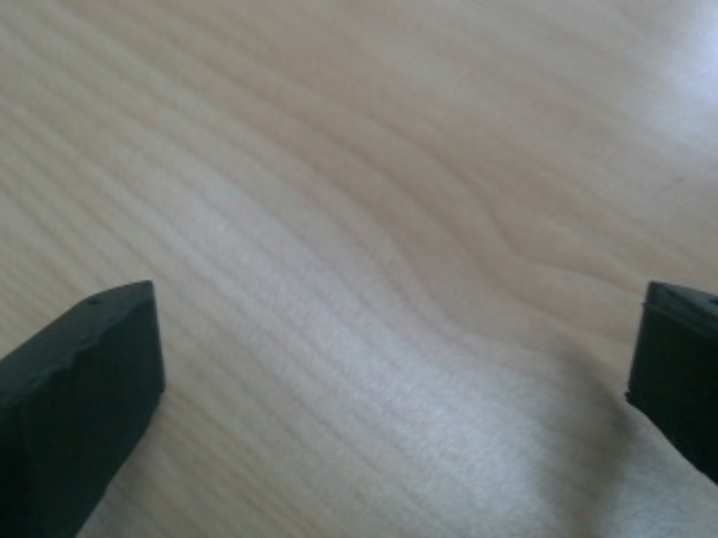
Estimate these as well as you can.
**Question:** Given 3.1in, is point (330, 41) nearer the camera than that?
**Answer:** no

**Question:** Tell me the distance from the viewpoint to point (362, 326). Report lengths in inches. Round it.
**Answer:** 4

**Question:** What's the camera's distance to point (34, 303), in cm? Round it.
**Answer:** 11

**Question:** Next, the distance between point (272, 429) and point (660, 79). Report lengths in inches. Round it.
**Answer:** 6

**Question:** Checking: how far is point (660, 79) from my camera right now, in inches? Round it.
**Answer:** 6

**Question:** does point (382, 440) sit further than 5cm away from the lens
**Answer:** yes

